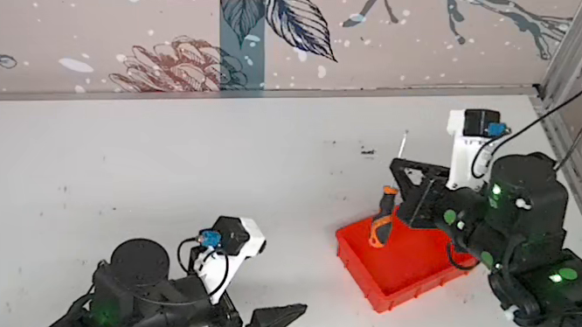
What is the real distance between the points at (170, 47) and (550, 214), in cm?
77.6
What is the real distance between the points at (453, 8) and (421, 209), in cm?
58.2
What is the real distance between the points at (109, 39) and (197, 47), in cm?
16.4
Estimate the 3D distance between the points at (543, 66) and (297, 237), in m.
0.633
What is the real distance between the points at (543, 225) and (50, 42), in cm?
90.2
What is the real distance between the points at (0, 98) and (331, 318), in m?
0.774
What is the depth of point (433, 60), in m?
1.231
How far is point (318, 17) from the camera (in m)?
1.163
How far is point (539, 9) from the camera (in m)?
1.134
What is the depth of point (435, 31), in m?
1.183
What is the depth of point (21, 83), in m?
1.250
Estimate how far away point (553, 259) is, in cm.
62.1
